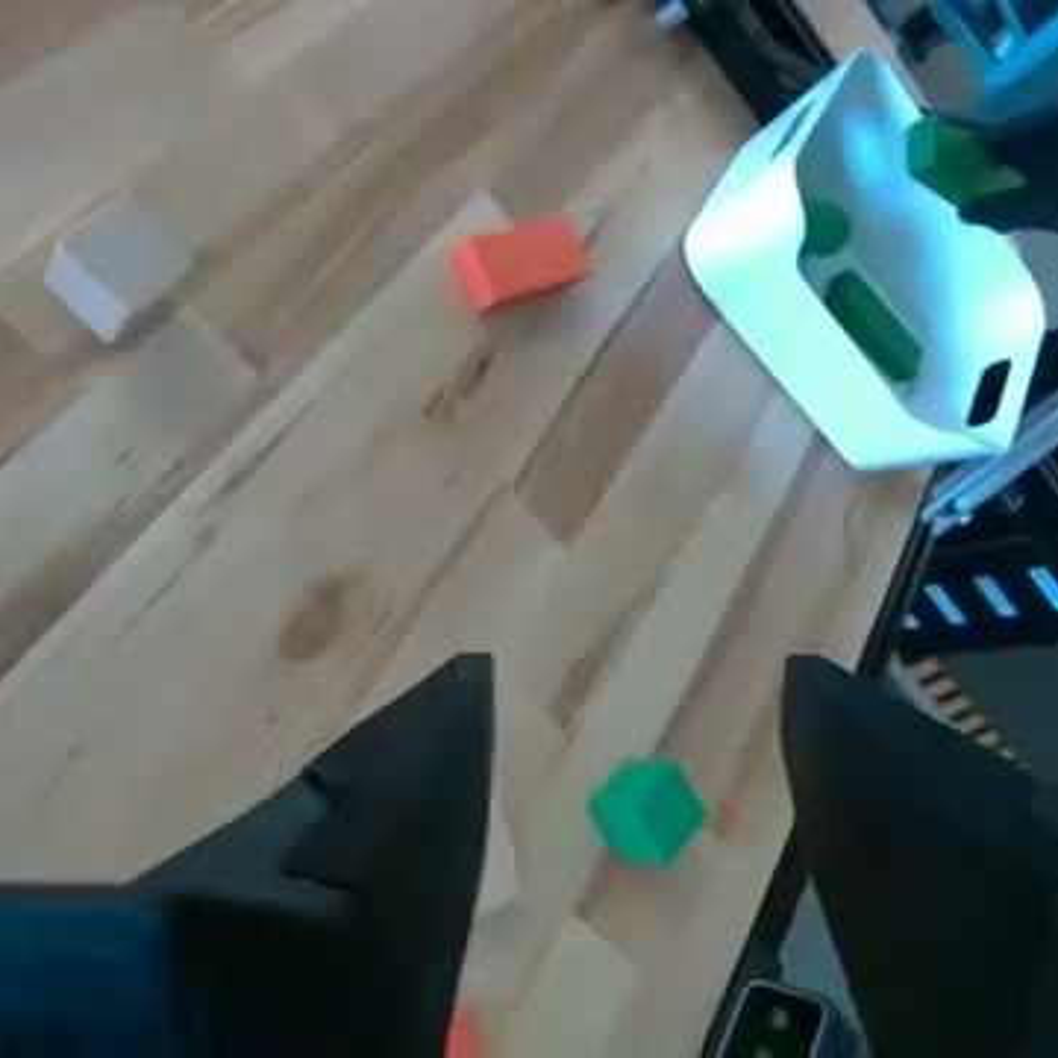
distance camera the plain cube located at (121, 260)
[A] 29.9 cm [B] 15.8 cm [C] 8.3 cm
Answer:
A
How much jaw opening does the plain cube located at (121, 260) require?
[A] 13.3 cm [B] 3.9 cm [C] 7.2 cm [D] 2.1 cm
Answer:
B
